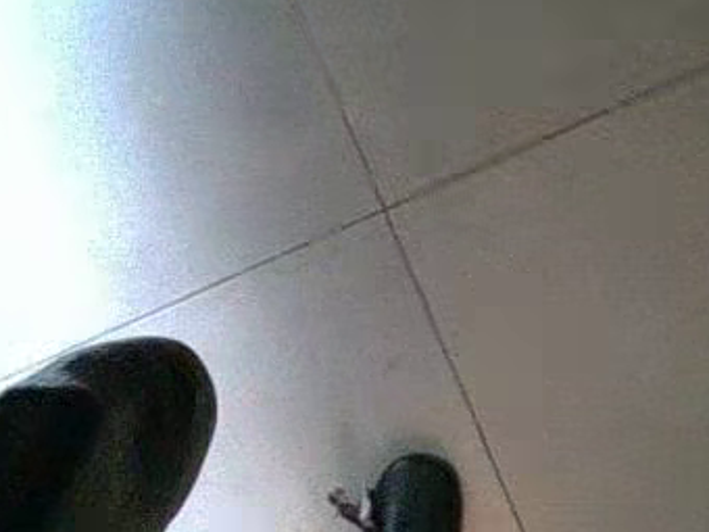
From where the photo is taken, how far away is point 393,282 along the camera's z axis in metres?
0.625

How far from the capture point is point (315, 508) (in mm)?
629

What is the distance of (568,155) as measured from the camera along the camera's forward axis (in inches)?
23.99

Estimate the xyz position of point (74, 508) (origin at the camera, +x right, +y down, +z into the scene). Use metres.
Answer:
(-0.023, 0.020, 0.068)

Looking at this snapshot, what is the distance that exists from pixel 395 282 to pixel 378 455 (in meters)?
0.129

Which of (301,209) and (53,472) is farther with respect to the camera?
(301,209)

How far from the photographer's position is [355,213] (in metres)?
0.634

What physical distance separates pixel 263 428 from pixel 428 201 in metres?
0.210

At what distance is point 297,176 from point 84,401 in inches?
22.54

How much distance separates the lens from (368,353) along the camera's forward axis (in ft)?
2.051

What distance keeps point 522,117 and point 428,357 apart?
0.189 metres

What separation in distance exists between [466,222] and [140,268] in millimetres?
249

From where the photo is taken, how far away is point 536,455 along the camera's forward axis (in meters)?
0.602

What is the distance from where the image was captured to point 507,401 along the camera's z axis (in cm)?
60.7

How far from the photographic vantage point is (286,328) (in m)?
0.636

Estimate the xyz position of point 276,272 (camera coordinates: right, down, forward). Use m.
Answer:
(-0.058, 0.006, 0.639)

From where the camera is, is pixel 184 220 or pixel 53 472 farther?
pixel 184 220

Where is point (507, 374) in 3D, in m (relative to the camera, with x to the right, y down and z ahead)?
(0.112, 0.079, 0.607)

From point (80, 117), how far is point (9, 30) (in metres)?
0.089

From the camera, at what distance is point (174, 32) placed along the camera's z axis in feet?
2.182
